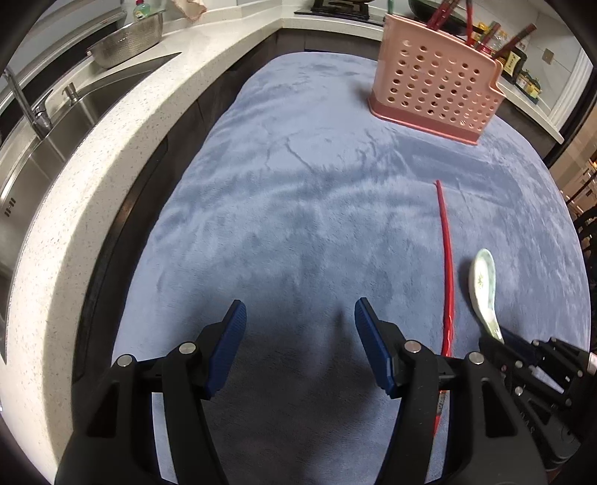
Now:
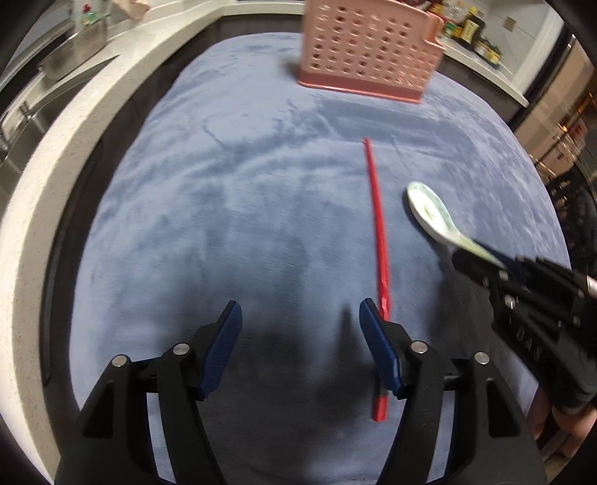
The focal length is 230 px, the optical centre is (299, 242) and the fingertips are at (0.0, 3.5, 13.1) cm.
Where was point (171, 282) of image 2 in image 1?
[261, 304]
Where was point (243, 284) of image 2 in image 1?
[335, 311]
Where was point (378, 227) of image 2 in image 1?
[447, 268]
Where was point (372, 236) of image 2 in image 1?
[442, 275]
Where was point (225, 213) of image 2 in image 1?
[319, 240]
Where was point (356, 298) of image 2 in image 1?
[427, 330]
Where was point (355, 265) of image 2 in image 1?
[429, 300]
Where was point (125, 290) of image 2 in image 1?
[205, 305]
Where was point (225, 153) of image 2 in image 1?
[313, 177]
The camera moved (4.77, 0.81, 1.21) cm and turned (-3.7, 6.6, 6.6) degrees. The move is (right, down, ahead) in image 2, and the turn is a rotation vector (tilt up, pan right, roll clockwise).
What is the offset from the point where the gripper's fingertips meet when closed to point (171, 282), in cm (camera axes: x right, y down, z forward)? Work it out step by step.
Same point in image 1: (261, 304)
Lens distortion: too large to triangulate
Depth by eye ≈ 13.5 cm
Right of the camera ≈ -8.5 cm
Down from the camera ≈ 2.7 cm
Offset = (right, down, depth) − fingertips = (-8.5, 2.7, 13.5) − (0.0, 3.5, 13.1) = (-8.5, -0.8, 0.4) cm
Is that point where the fingertips would close? no
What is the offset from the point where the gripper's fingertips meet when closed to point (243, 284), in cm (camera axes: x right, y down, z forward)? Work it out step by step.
Same point in image 1: (335, 311)
Lens distortion: small
Without the rotation = (335, 311) rotated by (3.7, -6.6, -6.6) degrees = (314, 291)
Shift in x = 314 − 243 = 71 px
Pixels from centre = 314 − 299 = 15 px
Depth = (focal length × move right − pixels from centre × move ahead) ÷ shift = (230 × 4.77 − 15 × 1.21) ÷ 71 = (1097.1 − 18.15) ÷ 71 = 1078.95 ÷ 71 = 15.2 cm
Right of the camera ≈ -3.8 cm
Down from the camera ≈ 2.9 cm
Offset = (right, down, depth) − fingertips = (-3.8, 2.9, 15.2) − (0.0, 3.5, 13.1) = (-3.8, -0.6, 2.1) cm
Is that point where the fingertips would close? no
